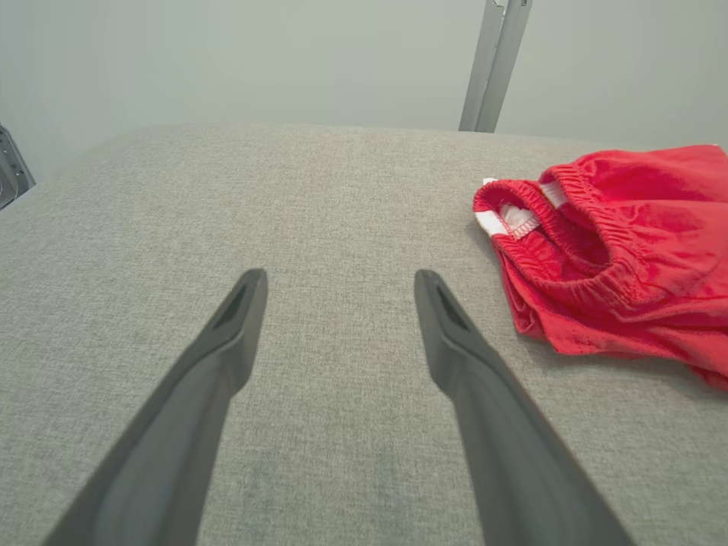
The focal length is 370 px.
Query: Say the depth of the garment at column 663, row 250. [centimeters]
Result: About 18 cm from the camera.
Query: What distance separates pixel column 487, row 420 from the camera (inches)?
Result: 3 in.
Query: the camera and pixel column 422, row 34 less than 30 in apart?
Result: yes
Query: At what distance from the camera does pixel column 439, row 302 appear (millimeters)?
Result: The depth is 94 mm.
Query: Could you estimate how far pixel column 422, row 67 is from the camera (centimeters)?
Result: 66 cm.
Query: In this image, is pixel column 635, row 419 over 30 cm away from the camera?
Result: no
